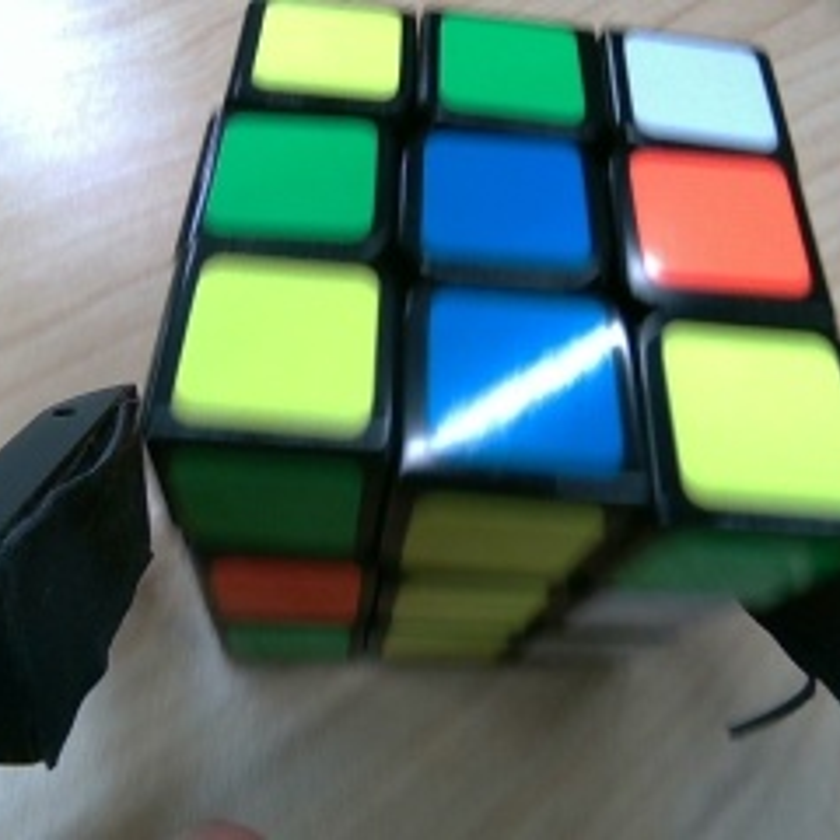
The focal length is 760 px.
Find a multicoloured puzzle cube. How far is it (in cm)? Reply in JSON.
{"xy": [505, 414], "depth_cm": 5.7}
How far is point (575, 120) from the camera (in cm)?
7.1
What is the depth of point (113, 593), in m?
0.08
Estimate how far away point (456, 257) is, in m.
0.06
